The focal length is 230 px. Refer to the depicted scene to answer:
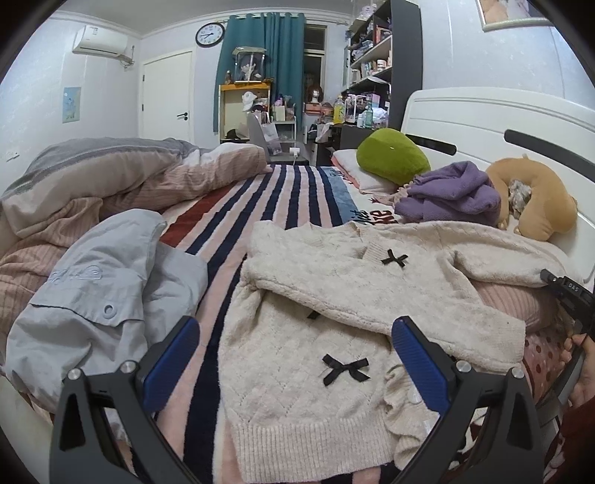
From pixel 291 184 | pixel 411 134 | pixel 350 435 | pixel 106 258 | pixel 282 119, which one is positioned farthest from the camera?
pixel 282 119

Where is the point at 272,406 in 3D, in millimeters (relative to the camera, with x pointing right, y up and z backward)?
(-24, -153, -185)

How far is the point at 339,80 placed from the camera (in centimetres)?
239.1

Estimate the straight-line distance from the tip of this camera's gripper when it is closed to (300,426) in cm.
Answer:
13.6

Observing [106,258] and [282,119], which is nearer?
[106,258]

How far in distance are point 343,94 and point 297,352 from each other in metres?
3.097

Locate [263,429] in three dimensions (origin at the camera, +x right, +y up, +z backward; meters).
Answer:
(-0.031, -0.169, -0.165)

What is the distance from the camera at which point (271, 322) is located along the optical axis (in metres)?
0.285

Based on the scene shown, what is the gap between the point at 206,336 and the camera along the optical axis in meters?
0.275

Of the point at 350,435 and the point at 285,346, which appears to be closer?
the point at 350,435

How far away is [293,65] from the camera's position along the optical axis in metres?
2.177

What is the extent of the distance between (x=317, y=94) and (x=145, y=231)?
303.7cm

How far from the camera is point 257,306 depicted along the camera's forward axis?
12.03 inches

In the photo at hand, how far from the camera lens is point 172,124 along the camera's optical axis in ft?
8.287

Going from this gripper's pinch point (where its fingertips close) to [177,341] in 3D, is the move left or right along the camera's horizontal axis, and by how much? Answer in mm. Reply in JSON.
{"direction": "left", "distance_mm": 51}

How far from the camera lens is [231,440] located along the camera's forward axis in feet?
0.524

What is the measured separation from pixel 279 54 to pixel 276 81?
0.407 metres

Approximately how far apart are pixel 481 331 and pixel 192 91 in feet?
11.619

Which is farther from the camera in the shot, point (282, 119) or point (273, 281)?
point (282, 119)

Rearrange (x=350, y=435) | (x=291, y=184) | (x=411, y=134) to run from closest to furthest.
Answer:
(x=350, y=435), (x=291, y=184), (x=411, y=134)

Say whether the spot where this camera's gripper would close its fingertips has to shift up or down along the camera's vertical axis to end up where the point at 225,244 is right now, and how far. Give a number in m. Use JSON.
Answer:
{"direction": "up", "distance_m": 0.048}

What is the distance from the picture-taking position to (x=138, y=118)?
238.4cm

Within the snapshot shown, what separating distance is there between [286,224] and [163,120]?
126.88 inches

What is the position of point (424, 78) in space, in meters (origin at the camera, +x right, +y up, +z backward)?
(0.913, 1.230, -1.083)

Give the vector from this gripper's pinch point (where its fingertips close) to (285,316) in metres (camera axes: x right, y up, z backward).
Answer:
(-0.015, -0.052, -0.165)

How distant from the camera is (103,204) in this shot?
17.46 inches

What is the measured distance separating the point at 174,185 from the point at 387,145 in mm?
815
